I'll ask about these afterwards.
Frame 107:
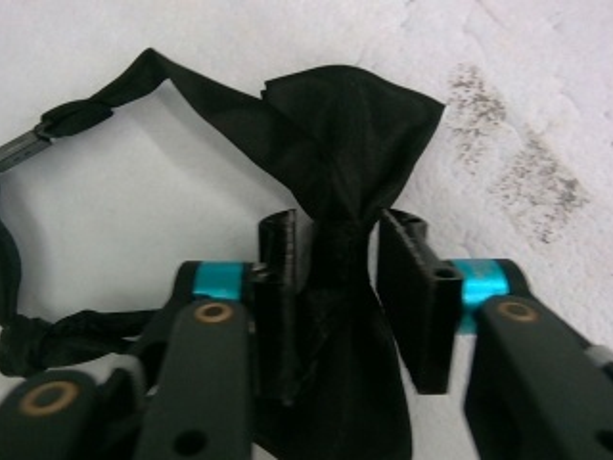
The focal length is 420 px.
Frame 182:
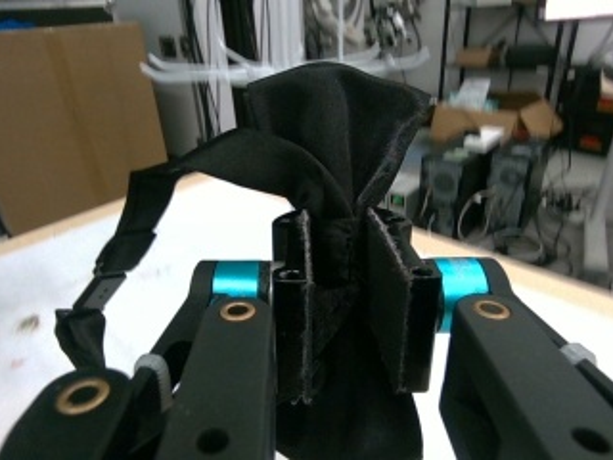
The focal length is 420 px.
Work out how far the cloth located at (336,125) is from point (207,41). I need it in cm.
I'd say 165.7 cm.

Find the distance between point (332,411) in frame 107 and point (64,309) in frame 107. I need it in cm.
Straight line: 7.9 cm.

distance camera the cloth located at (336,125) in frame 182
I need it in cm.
The depth is 10.7 cm.

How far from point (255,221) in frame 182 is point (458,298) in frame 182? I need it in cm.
roughly 49.0 cm

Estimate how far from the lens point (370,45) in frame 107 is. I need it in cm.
12.8 cm, roughly.

